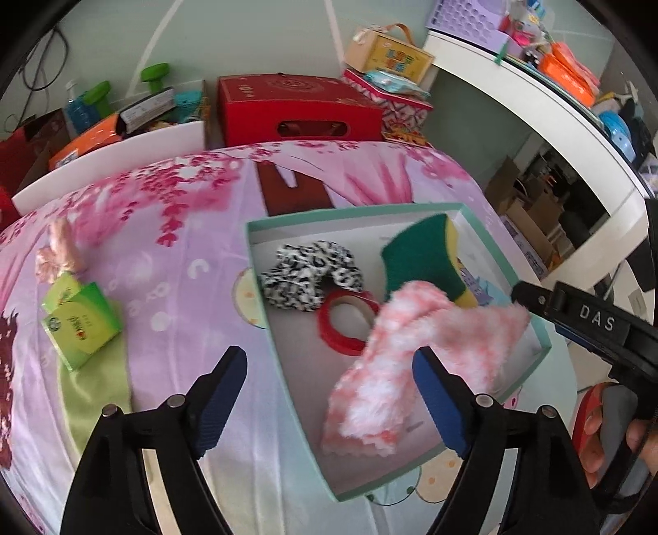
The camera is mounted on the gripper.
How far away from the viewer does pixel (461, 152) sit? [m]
~1.029 m.

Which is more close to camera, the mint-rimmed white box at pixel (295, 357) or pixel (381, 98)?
The mint-rimmed white box at pixel (295, 357).

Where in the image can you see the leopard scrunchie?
(309, 276)

